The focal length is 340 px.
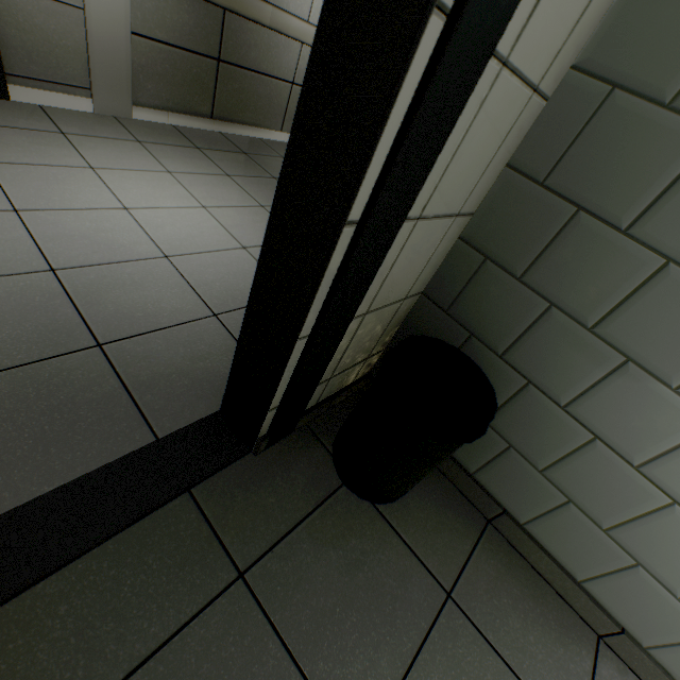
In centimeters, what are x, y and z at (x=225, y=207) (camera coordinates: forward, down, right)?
(250, -97, -84)

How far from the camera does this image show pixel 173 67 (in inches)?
117

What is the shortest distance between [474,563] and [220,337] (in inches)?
55.3

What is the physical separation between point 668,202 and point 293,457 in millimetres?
1349

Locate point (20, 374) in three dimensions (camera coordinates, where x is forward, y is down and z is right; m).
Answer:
(1.16, 0.12, -1.09)

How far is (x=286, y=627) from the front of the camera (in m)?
0.95

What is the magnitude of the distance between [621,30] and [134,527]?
1.79 metres

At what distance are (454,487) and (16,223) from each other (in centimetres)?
238

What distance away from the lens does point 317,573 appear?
3.50ft

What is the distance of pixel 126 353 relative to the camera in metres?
1.36

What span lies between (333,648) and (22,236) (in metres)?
2.09

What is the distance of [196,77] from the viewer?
3137 mm

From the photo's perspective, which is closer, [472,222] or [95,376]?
[472,222]

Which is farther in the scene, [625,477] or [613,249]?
[625,477]

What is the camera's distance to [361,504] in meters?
1.28

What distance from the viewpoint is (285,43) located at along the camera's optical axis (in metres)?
3.46

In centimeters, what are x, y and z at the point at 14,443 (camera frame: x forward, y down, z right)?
(101, 31, -97)

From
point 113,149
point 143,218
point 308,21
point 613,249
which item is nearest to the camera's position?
point 613,249

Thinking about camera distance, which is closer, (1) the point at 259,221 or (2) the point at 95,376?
(2) the point at 95,376

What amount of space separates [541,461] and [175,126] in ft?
12.9

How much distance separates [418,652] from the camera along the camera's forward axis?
3.33ft

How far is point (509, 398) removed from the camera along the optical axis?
124cm

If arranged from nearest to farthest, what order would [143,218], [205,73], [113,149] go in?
[143,218], [113,149], [205,73]
